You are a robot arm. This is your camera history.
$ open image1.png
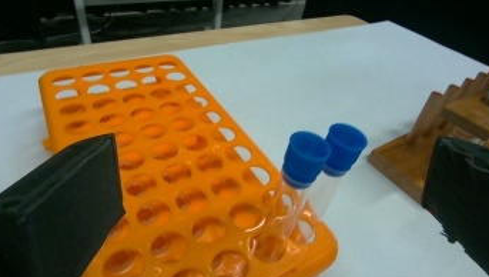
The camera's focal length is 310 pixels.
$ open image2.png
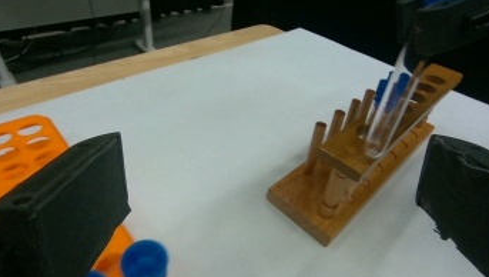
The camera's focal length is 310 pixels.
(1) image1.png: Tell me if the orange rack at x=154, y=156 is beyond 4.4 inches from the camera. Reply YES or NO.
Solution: YES
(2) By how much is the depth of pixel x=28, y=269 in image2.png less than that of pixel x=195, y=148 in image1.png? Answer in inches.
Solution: 6.6 inches
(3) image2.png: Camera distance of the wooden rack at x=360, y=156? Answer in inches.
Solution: 8.5 inches
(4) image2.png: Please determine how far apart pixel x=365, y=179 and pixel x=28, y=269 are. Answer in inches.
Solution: 11.5 inches
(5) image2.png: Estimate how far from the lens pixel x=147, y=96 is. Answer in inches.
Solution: 15.8 inches
